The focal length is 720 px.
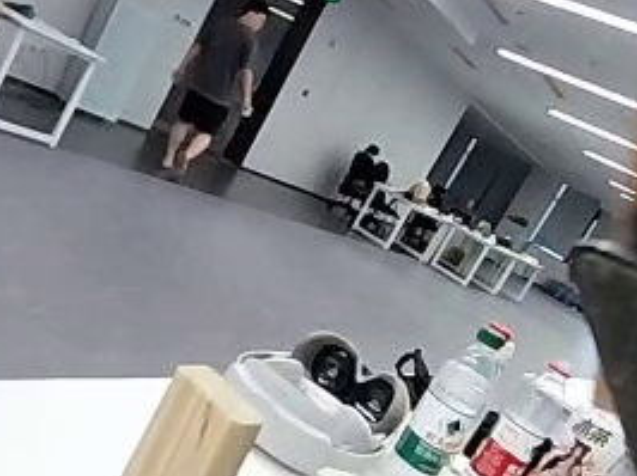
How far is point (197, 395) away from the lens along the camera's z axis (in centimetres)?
24.7

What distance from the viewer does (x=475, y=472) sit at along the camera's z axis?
0.92 metres

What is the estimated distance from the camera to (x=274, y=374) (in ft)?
2.67

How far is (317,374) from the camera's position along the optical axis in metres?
0.89
